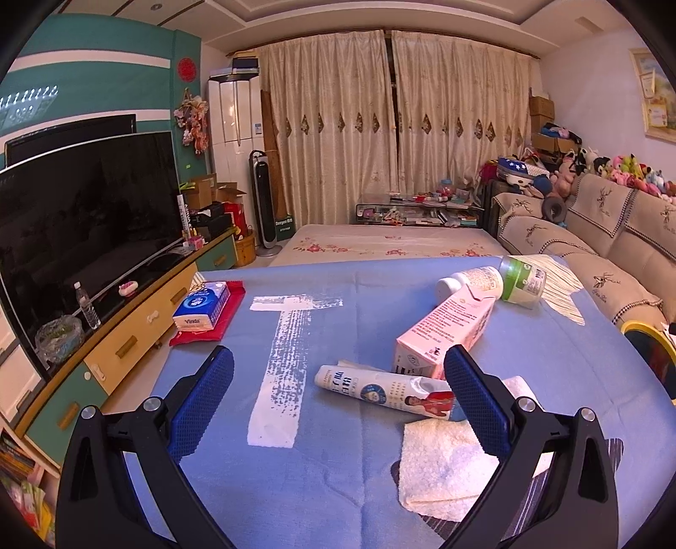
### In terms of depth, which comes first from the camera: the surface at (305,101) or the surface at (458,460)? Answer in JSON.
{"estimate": "surface at (458,460)"}

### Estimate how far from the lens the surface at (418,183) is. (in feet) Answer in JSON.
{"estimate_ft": 8.5}

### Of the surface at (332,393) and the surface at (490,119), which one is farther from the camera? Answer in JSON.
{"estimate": "surface at (490,119)"}

